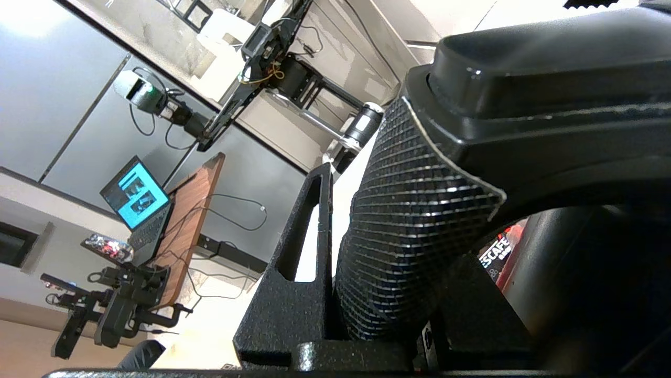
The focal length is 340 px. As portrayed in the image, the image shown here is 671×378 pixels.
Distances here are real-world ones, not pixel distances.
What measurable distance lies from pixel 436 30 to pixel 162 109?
2.883 ft

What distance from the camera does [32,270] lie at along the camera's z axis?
252.7 cm

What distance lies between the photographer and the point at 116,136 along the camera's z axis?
1290 millimetres

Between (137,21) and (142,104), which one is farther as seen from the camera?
(137,21)

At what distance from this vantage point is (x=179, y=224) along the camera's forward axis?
1.102 metres

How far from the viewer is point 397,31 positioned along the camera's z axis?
4.141ft

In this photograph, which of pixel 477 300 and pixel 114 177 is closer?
pixel 477 300

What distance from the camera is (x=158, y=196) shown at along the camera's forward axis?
1.248 meters

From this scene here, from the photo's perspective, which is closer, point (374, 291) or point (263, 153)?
point (374, 291)

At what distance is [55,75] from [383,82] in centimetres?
133.3

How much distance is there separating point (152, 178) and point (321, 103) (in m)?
0.722

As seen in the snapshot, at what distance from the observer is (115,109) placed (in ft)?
4.078

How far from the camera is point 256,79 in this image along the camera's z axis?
3.835 ft

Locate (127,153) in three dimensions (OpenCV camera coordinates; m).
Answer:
(-0.816, -0.154, 1.333)

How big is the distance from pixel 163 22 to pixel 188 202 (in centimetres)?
95.7

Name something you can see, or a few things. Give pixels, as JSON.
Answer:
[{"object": "red packet", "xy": [504, 252]}, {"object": "ribbed kettle handle", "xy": [414, 220]}]

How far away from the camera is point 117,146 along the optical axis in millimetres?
1306

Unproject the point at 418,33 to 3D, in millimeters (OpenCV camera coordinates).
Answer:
(287, -552, 1183)
